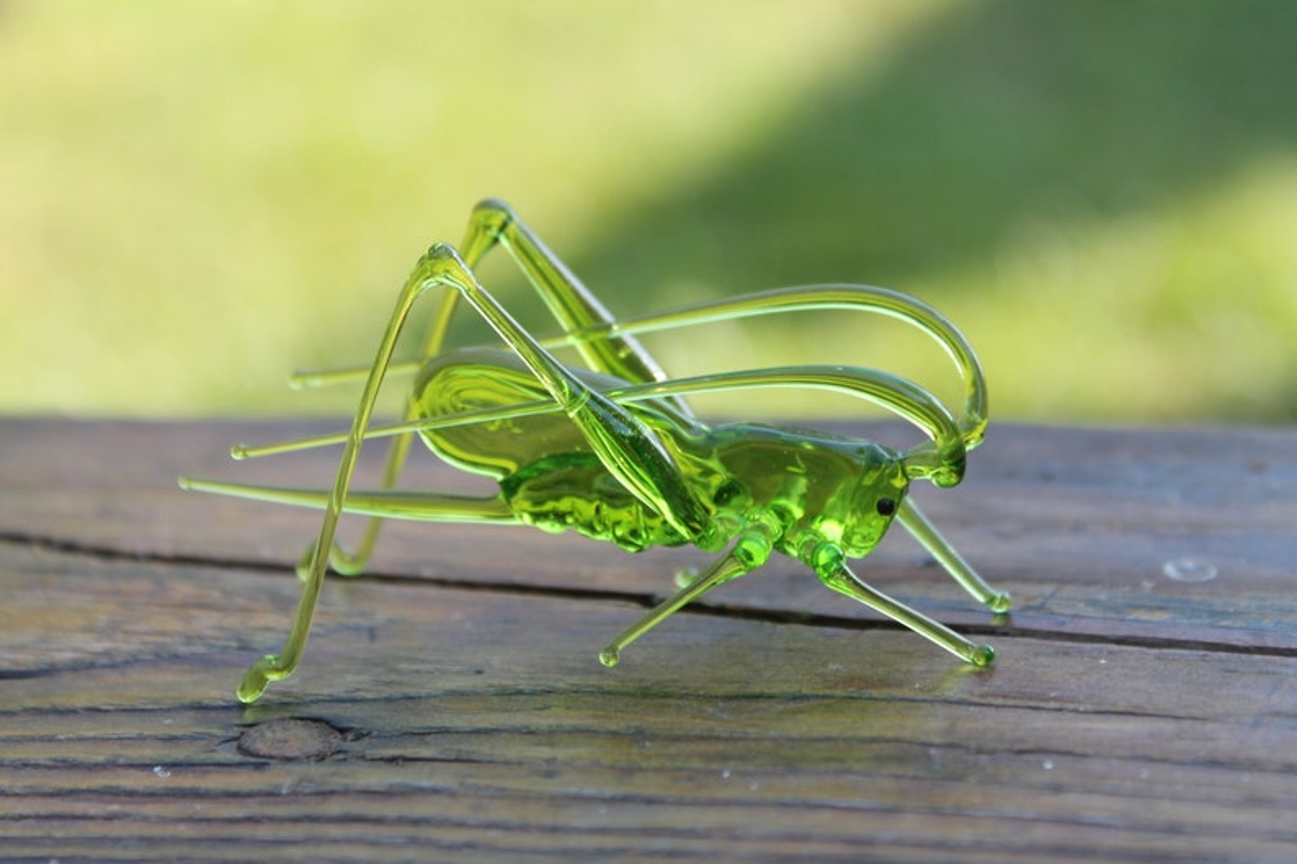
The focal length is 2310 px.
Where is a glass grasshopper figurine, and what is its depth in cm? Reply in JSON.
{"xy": [639, 443], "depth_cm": 26.3}
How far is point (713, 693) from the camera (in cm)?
26.4
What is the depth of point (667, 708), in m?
0.262
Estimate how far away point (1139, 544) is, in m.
0.298
